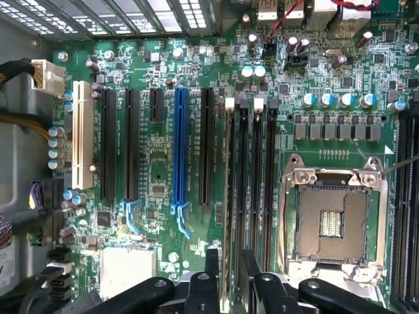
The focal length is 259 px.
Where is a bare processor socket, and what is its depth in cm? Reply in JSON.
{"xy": [331, 219], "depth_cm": 19.3}
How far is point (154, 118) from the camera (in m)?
0.201
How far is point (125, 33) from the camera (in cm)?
20.3
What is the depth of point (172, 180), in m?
0.207
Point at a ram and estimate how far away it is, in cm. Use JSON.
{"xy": [229, 196], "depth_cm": 20.2}
